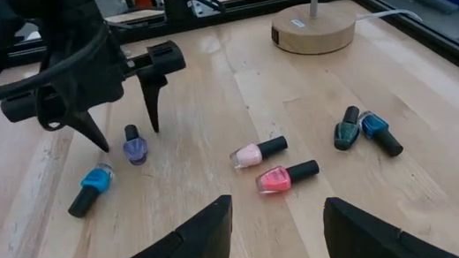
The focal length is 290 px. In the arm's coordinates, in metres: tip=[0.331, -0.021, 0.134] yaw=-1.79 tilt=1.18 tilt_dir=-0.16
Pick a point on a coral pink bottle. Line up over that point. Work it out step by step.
Coral pink bottle: at (277, 179)
Going straight down, the gripper lands: below the image
Gap right in the image ≈ 0.000 m
Gap up in the image ≈ 0.117 m
Image right, in the arm's axes = (cos(yaw), sin(yaw)) = (cos(-1.79), sin(-1.79)) = (-0.217, -0.976)
Image up, in the arm's axes = (-sin(yaw), cos(yaw)) = (0.976, -0.217)
Move = gap right × image right + gap up × image up = 0.000 × (-0.217, -0.976) + 0.117 × (0.976, -0.217) = (0.114, -0.025) m
New position = tip + move = (0.331, -0.021) + (0.114, -0.025) = (0.445, -0.046) m
Length of the move = √(0.114² + (-0.025)²) = 0.117 m
Lined up before the move (within 0.02 m)? 0.117 ≥ 0.02, so no
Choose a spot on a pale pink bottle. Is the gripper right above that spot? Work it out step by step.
Pale pink bottle: at (250, 155)
Going straight down, the gripper lands: below the image
Gap right in the image ≈ -0.025 m
Gap up in the image ≈ 0.151 m
Image right, in the arm's axes = (cos(yaw), sin(yaw)) = (cos(-1.79), sin(-1.79)) = (-0.217, -0.976)
Image up, in the arm's axes = (-sin(yaw), cos(yaw)) = (0.976, -0.217)
Move = gap right × image right + gap up × image up = -0.025 × (-0.217, -0.976) + 0.151 × (0.976, -0.217) = (0.153, -0.008) m
New position = tip + move = (0.331, -0.021) + (0.153, -0.008) = (0.484, -0.029) m
Length of the move = √(0.153² + (-0.008)²) = 0.153 m
Lined up (within 0.02 m)? 0.153 ≥ 0.02, so no
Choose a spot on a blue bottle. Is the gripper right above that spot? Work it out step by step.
Blue bottle: at (373, 125)
Going straight down, the gripper lands: below the image
Gap right in the image ≈ 0.109 m
Gap up in the image ≈ 0.183 m
Image right, in the arm's axes = (cos(yaw), sin(yaw)) = (cos(-1.79), sin(-1.79)) = (-0.217, -0.976)
Image up, in the arm's axes = (-sin(yaw), cos(yaw)) = (0.976, -0.217)
Move = gap right × image right + gap up × image up = 0.109 × (-0.217, -0.976) + 0.183 × (0.976, -0.217) = (0.155, -0.146) m
New position = tip + move = (0.331, -0.021) + (0.155, -0.146) = (0.486, -0.167) m
Length of the move = √(0.155² + (-0.146)²) = 0.213 m
Lined up (within 0.02 m)? 0.213 ≥ 0.02, so no
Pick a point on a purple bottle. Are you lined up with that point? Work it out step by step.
Purple bottle: at (136, 144)
Going straight down, the gripper lands: below the image
Gap right in the image ≈ -0.157 m
Gap up in the image ≈ 0.180 m
Image right, in the arm's axes = (cos(yaw), sin(yaw)) = (cos(-1.79), sin(-1.79)) = (-0.217, -0.976)
Image up, in the arm's axes = (-sin(yaw), cos(yaw)) = (0.976, -0.217)
Move = gap right × image right + gap up × image up = -0.157 × (-0.217, -0.976) + 0.180 × (0.976, -0.217) = (0.210, 0.114) m
New position = tip + move = (0.331, -0.021) + (0.210, 0.114) = (0.541, 0.093) m
Length of the move = √(0.210² + 0.114²) = 0.239 m
Lined up (within 0.02 m)? 0.239 ≥ 0.02, so no
